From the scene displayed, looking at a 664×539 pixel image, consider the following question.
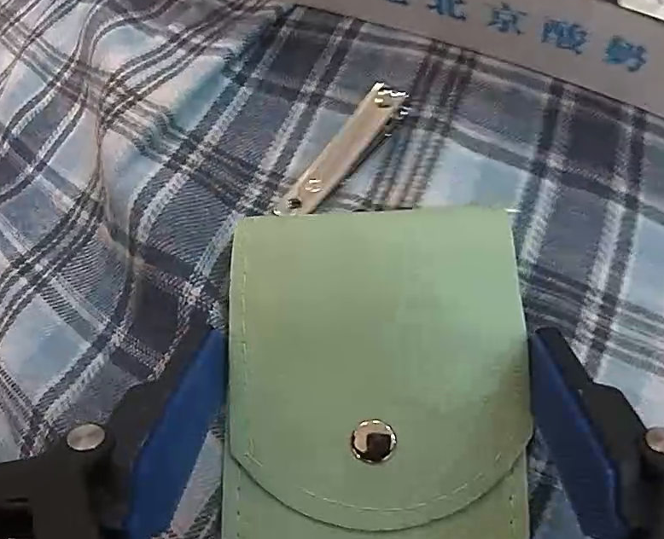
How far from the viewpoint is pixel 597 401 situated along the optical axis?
8.5cm

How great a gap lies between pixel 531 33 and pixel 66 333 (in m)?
0.168

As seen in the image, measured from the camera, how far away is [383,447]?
113 millimetres

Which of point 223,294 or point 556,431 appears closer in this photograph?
point 556,431

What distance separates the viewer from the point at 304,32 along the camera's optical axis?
175 millimetres

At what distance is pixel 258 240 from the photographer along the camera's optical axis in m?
0.131

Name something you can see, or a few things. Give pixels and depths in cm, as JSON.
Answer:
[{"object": "green snap-button pouch", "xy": [375, 394], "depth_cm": 11.7}, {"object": "metal nail clipper", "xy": [345, 148], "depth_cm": 14.9}]

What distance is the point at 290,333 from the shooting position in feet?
0.405

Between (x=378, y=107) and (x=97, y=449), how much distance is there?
116 mm

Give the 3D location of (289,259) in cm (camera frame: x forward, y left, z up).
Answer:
(12.8, 1.0, 0.2)

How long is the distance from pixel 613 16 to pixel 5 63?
25.2 centimetres

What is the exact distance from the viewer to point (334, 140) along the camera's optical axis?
15.0 cm

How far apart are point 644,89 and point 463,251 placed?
81 millimetres

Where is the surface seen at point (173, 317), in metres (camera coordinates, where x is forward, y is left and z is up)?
(0.142, 0.044, -0.014)

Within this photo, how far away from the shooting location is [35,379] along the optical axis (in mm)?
139

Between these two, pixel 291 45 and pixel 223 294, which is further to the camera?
pixel 291 45

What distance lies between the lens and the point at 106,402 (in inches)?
5.35

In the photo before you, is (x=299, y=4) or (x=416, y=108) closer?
(x=416, y=108)
